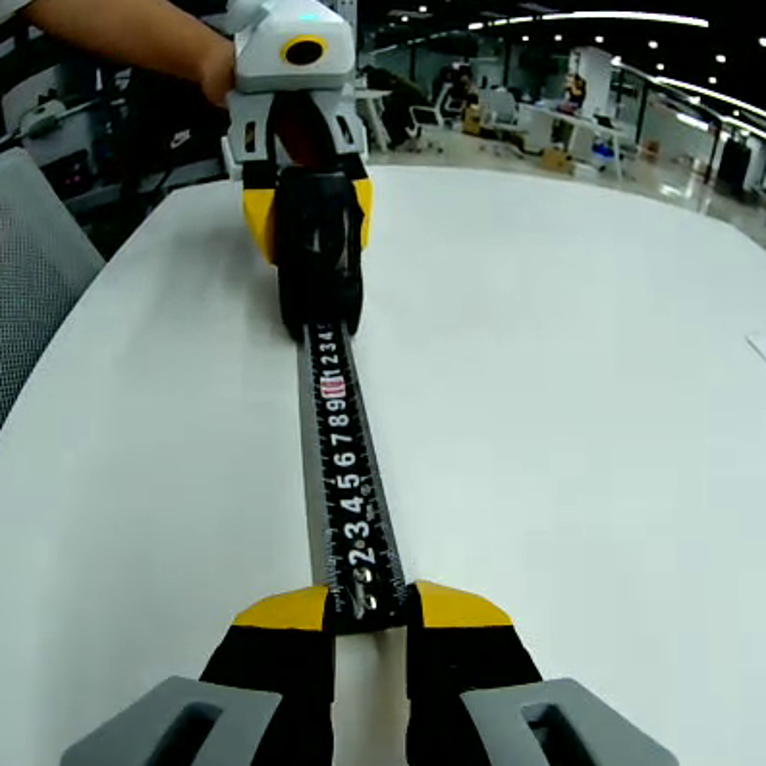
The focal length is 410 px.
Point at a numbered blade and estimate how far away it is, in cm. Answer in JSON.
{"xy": [350, 518], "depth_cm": 13.3}
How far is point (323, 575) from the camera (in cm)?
13.0
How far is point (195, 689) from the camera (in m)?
0.049
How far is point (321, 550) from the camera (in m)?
0.137
